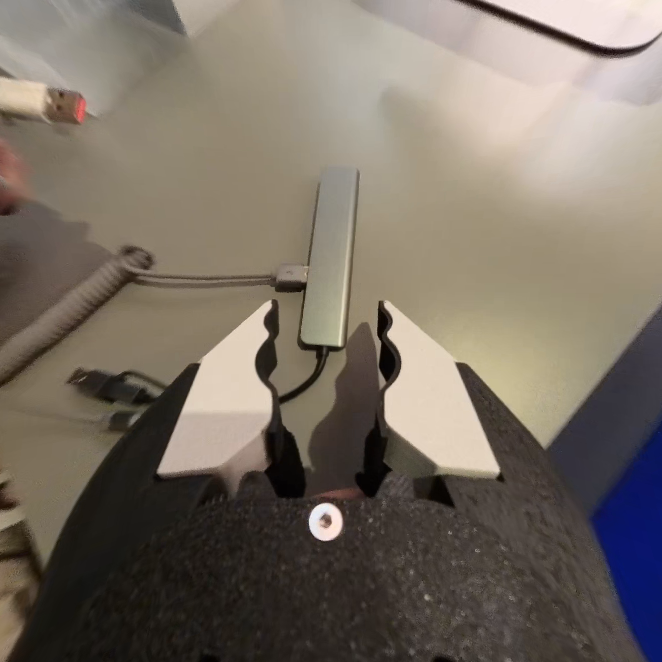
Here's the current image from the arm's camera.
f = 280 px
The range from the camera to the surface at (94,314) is 20.1 cm.
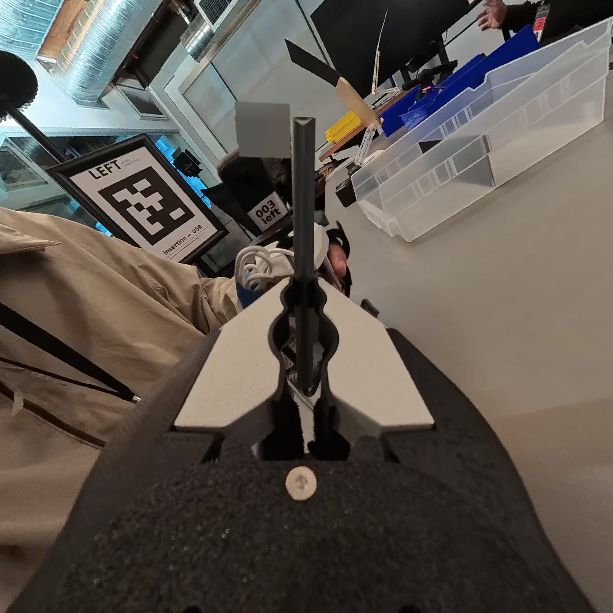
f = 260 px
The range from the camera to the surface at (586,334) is 16.9 cm.
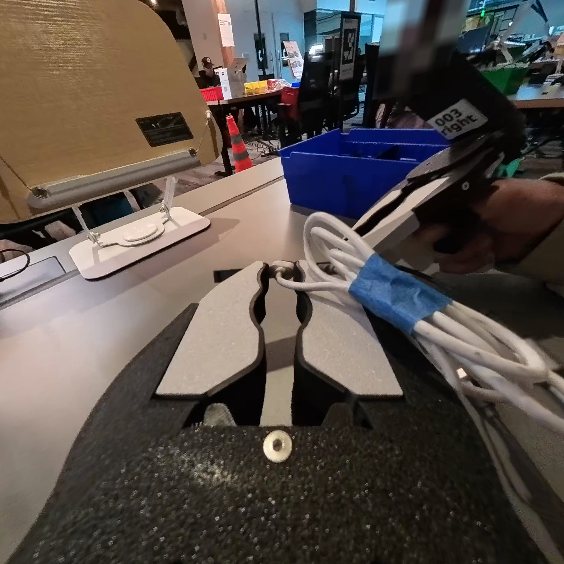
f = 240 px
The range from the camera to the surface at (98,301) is 31.8 cm.
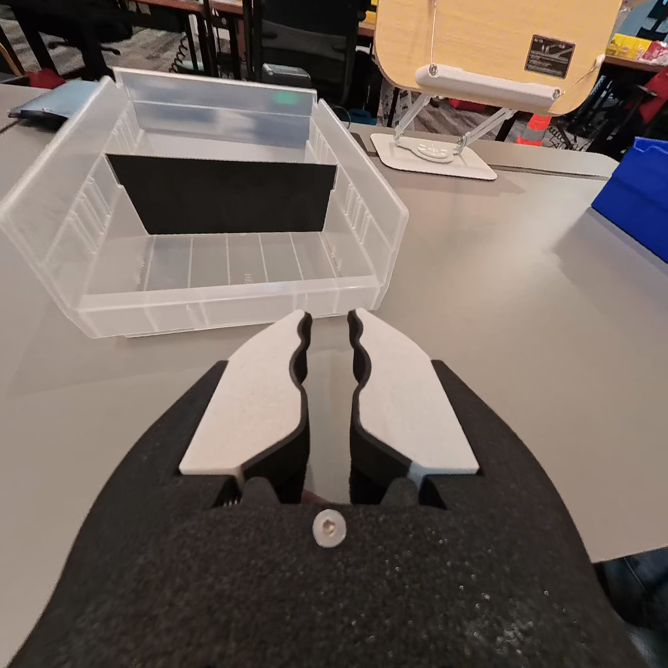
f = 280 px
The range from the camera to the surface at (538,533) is 5.2 cm.
